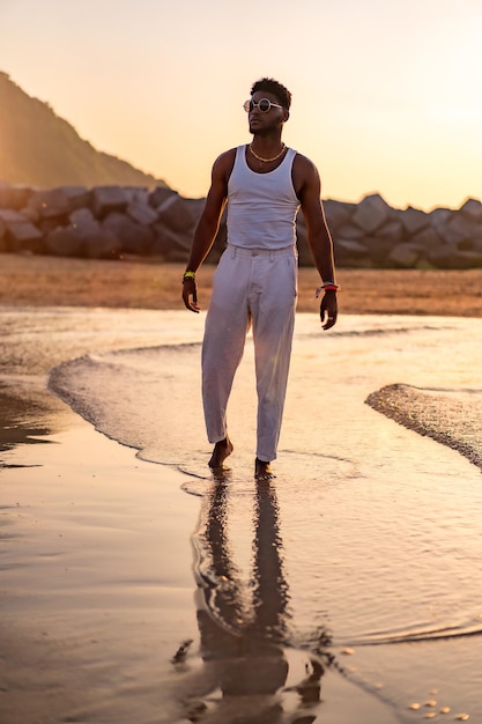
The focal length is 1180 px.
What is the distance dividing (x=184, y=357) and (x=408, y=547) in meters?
5.59

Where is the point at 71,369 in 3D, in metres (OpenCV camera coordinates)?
(-1.22, 0.05, 8.44)

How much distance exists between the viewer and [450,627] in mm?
3025

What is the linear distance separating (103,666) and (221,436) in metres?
2.45

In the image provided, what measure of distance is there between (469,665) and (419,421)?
3.56 m

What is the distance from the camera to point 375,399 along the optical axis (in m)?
7.12

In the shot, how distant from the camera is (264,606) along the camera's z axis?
10.4ft

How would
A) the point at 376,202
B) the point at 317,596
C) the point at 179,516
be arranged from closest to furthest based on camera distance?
the point at 317,596 → the point at 179,516 → the point at 376,202

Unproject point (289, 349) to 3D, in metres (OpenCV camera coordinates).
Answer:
(0.21, -0.05, 4.99)

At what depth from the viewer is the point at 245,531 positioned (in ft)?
13.0

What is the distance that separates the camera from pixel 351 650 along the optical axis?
285 centimetres

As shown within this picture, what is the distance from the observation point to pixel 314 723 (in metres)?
2.43

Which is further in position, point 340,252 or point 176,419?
point 340,252

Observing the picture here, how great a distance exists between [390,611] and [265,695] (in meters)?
0.67

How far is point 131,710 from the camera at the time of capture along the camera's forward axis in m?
2.45

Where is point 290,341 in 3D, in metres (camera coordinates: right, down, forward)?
(0.21, -0.09, 5.00)

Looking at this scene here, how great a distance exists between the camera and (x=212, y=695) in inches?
100

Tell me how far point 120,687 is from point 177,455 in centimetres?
278

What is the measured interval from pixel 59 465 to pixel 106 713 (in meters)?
2.63

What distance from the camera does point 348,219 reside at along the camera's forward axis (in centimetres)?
2847

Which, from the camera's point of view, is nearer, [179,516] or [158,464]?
[179,516]

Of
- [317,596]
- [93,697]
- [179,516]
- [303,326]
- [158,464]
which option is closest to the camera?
[93,697]

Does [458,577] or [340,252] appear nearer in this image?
[458,577]
